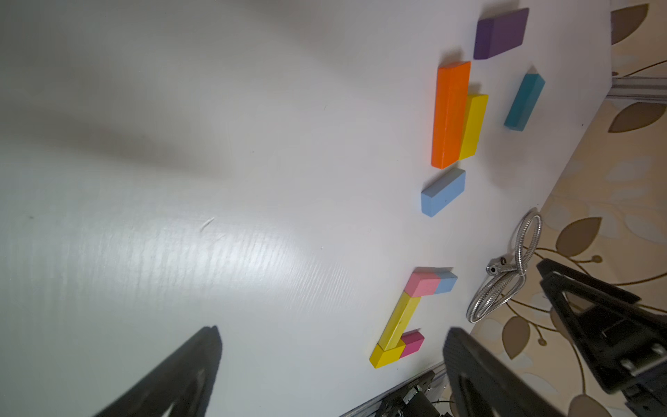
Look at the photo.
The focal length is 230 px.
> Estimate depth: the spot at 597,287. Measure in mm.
roughly 221 millimetres
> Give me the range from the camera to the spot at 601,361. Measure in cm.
roughly 19.4 centimetres
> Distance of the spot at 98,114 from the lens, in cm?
roughly 10.4 centimetres
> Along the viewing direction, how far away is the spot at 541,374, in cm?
roughly 58.2 centimetres
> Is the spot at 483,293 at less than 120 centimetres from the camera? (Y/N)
Y
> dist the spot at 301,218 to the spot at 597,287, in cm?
roughly 28.7 centimetres
